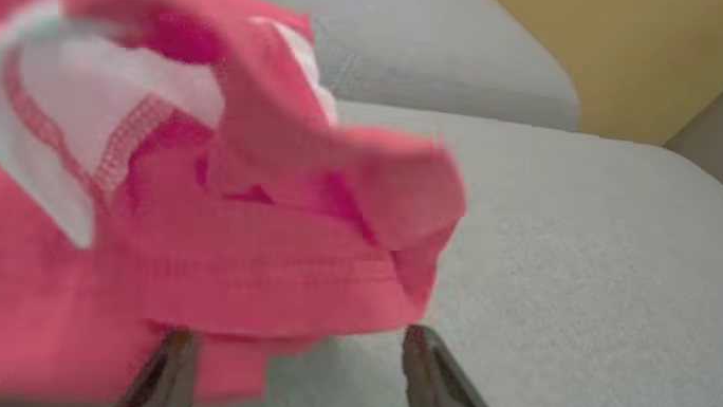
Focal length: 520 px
1. What is the true 3D distance from the surface at (x=334, y=361) to the surface at (x=495, y=270)?
4.5 inches
2. For this image, determine the depth of the surface at (x=345, y=403).
6.5 inches
3. Tell me the distance between the camera and the surface at (x=326, y=10).
21.7 inches
